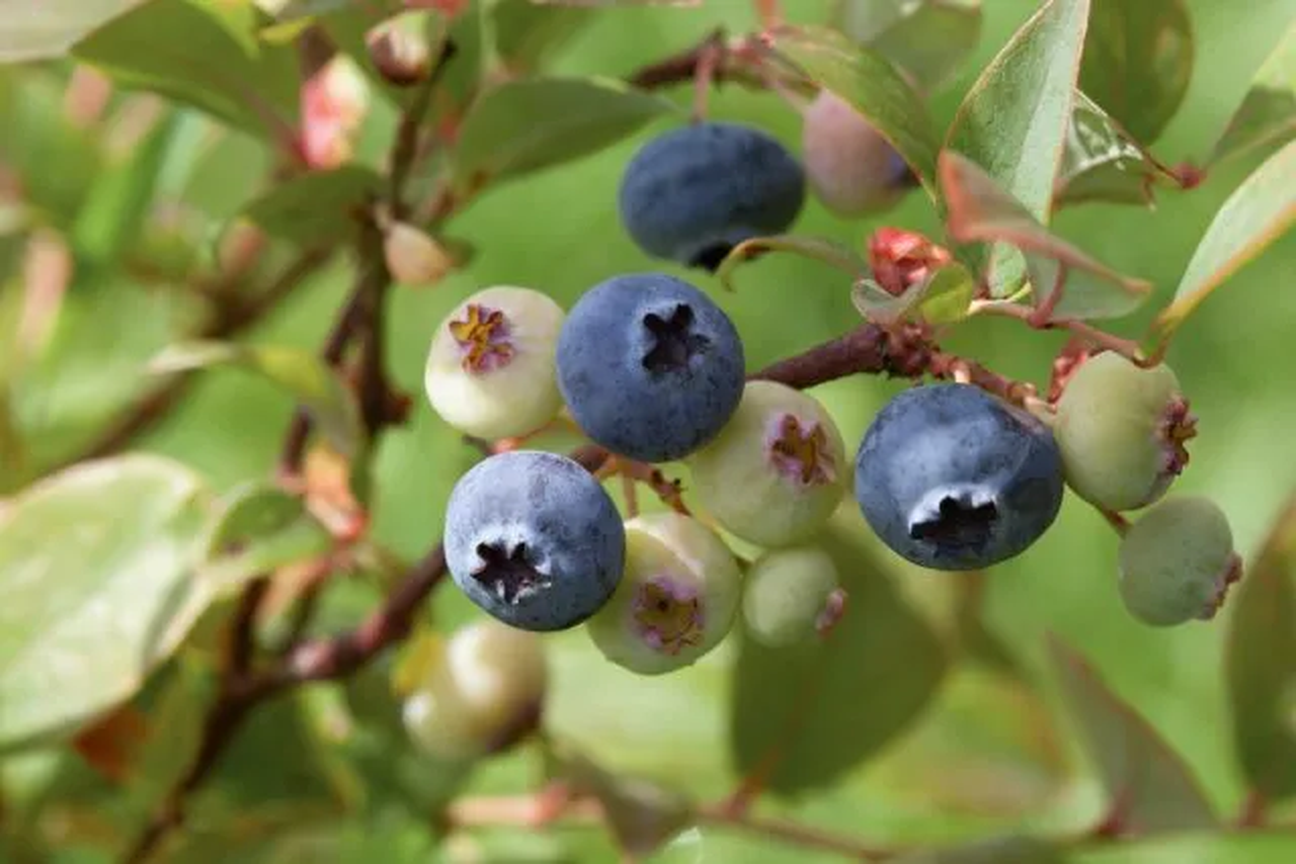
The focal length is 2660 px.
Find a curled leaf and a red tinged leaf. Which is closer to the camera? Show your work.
Curled leaf: pixel (284, 377), depth: about 19.7 cm
Red tinged leaf: pixel (1033, 243), depth: about 13.8 cm
Depths: 13.8 < 19.7
Closer: red tinged leaf
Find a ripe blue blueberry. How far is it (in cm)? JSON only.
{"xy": [956, 478], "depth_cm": 15.0}
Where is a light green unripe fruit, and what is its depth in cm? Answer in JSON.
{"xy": [669, 595], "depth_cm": 16.1}
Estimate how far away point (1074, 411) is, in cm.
15.6
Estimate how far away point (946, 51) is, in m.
0.198
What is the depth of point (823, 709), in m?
0.249
